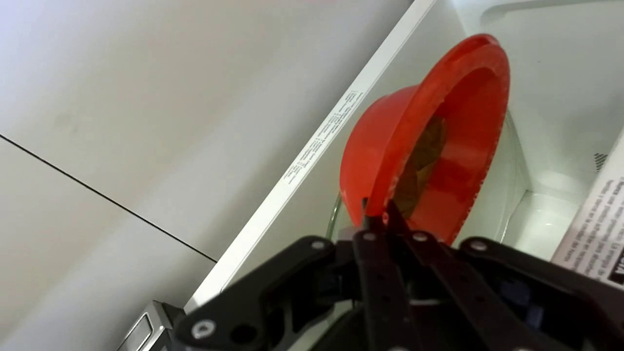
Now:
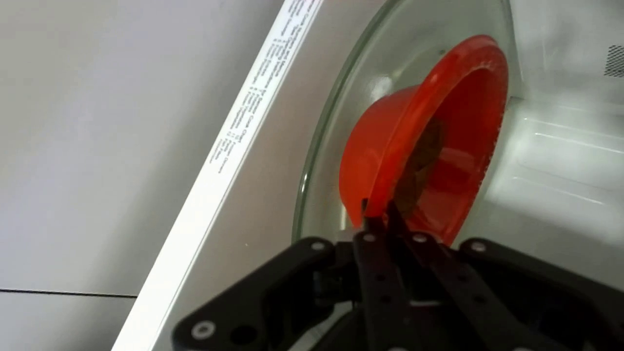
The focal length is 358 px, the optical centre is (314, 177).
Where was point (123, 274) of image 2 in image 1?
[215, 242]
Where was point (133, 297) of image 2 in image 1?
[216, 262]
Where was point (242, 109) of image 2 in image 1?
[308, 149]
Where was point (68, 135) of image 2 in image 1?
[214, 148]
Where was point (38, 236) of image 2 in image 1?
[183, 200]
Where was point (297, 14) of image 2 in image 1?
[349, 101]
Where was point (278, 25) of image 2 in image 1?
[337, 106]
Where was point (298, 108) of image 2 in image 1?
[342, 154]
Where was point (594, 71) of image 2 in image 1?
[586, 173]
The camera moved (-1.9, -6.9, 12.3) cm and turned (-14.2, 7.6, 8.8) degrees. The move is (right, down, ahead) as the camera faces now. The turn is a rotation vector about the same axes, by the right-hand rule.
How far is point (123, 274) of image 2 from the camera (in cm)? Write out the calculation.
Same point in image 1: (215, 242)
Lens distortion: small
Corrected for the turn = (215, 242) rotated by (14.2, -7.6, -8.8) degrees = (169, 172)
Parallax in y = 172 - 274 = -102 px
Pixels from centre = 172 - 177 = -5 px
Depth = (focal length * move down - pixels from centre * move ahead) / parallax = (358 * (-6.9) - (-5) * 12.3) / (-102) = (-2470.2 - (-61.5)) / (-102) = -2408.7 / (-102) = 23.6 cm
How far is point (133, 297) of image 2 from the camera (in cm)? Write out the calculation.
Same point in image 1: (216, 262)
Lens distortion: small
Corrected for the turn = (216, 262) rotated by (14.2, -7.6, -8.8) degrees = (175, 191)
Parallax in y = 191 - 297 = -106 px
Pixels from centre = 191 - 177 = 14 px
Depth = (focal length * move down - pixels from centre * move ahead) / parallax = (358 * (-6.9) - 14 * 12.3) / (-106) = (-2470.2 - 172.2) / (-106) = -2642.4 / (-106) = 24.9 cm
